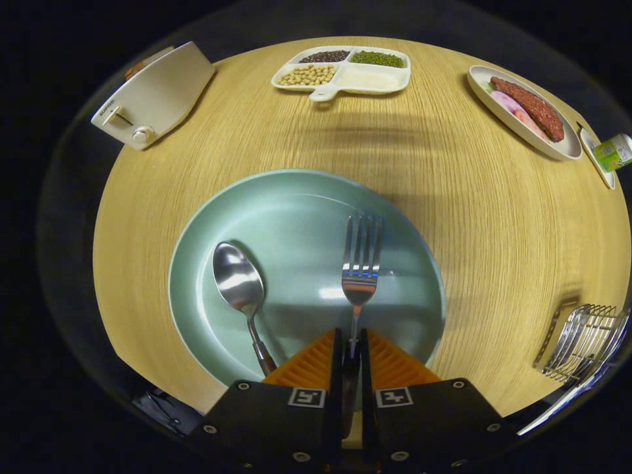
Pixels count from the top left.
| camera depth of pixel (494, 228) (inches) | 5.7 |
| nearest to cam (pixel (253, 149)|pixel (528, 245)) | pixel (528, 245) |
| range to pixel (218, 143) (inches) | 8.6 |
